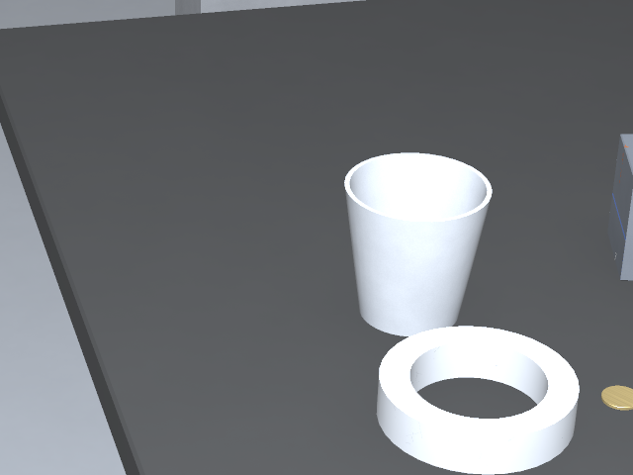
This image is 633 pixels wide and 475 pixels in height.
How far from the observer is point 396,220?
1088mm

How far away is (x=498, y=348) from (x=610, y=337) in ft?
0.30

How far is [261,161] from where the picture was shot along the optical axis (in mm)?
1327

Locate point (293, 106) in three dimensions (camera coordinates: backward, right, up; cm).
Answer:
(-140.6, -1.7, 9.5)

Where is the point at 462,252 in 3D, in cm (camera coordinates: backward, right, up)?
(-111.2, 8.4, -0.9)

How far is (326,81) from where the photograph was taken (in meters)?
1.45

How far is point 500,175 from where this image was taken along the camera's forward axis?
4.343 ft

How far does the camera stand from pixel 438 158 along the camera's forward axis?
3.792ft

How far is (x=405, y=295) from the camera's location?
111.9 centimetres

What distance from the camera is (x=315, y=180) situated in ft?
4.29

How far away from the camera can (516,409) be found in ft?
3.53

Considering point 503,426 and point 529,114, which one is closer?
point 503,426

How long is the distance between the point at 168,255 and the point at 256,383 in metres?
0.15

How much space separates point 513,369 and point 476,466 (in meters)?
0.09

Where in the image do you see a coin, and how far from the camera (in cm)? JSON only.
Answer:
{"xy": [618, 397], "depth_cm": 108.7}

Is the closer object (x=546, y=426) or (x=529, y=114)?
(x=546, y=426)

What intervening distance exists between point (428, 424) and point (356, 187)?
181 mm

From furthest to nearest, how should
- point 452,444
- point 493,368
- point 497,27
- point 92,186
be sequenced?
point 497,27 > point 92,186 > point 493,368 > point 452,444
